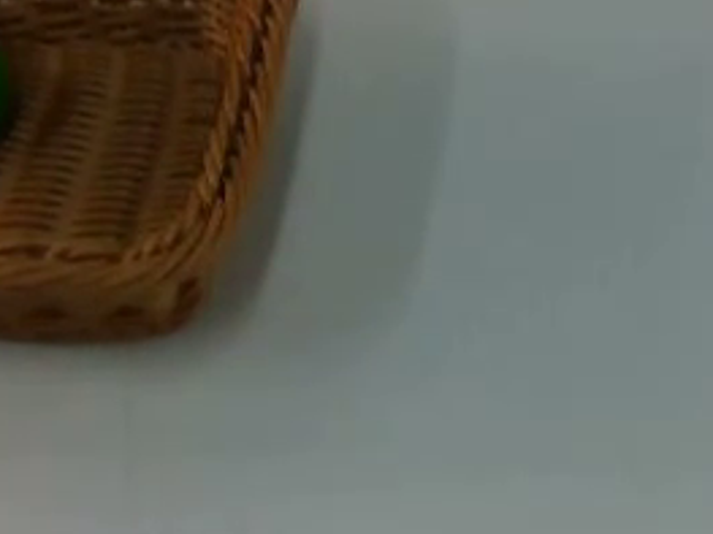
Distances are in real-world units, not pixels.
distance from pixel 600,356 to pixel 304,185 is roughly 13 cm
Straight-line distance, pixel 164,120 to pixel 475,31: 13 cm.
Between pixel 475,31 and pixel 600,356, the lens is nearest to pixel 600,356.
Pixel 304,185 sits 58 cm from the camera.
